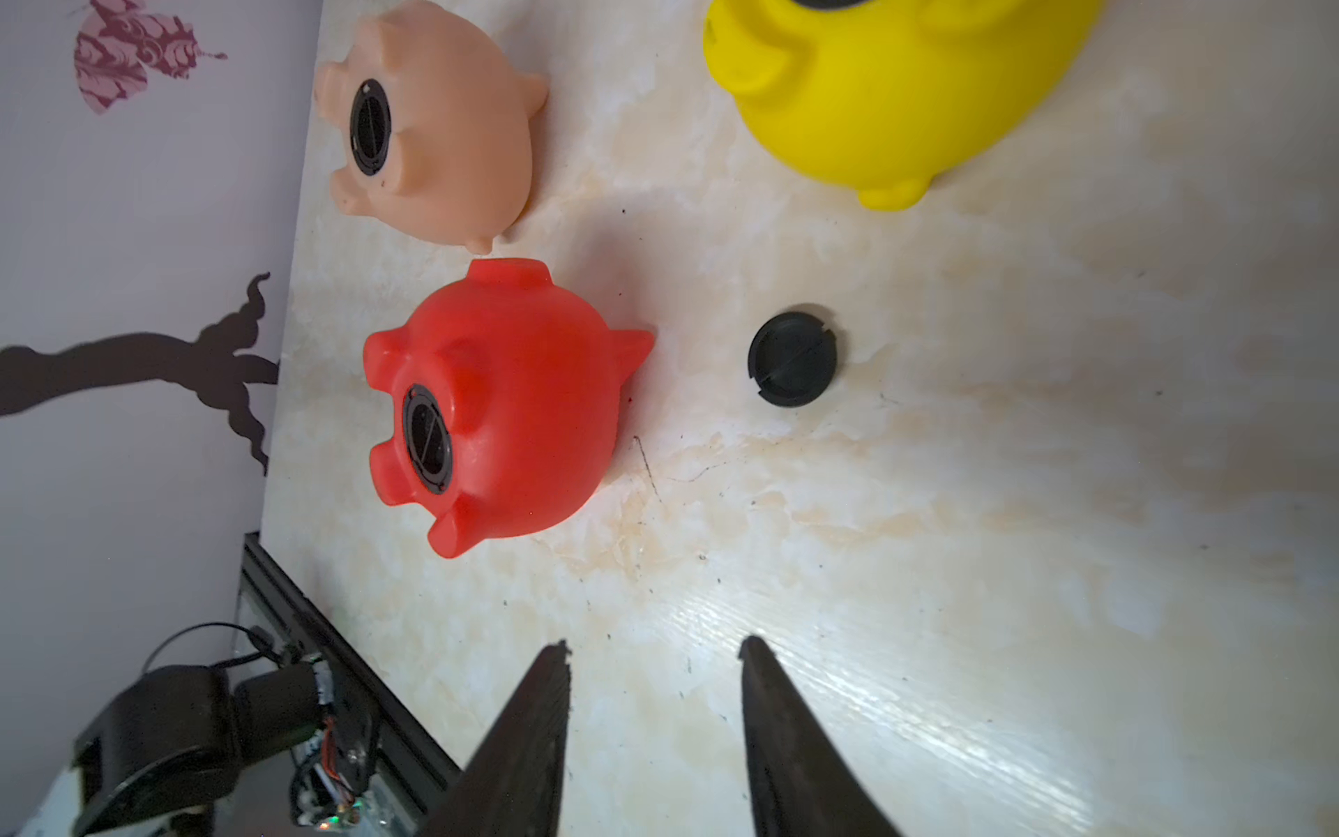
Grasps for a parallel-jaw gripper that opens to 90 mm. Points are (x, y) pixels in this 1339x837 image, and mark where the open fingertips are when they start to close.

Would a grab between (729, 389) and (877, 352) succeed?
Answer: Yes

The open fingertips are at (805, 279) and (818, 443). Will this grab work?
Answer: No

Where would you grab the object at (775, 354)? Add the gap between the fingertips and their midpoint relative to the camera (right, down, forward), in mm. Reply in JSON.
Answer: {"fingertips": [[768, 429], [823, 292]], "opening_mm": 59, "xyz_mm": [61, -16, 201]}

